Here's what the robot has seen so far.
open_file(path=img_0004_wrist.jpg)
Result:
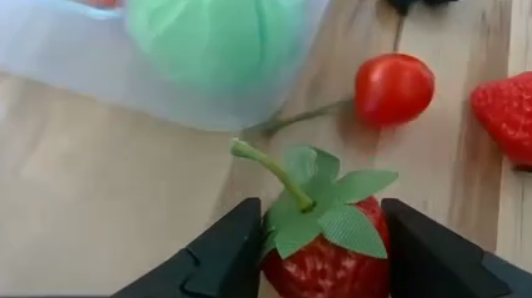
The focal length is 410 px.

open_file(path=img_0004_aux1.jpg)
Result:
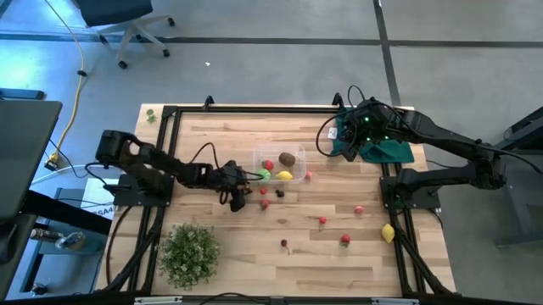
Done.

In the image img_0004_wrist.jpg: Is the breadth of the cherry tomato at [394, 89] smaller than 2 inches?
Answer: yes
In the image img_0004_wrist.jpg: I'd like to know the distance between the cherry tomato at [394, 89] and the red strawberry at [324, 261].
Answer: ~2.3 inches
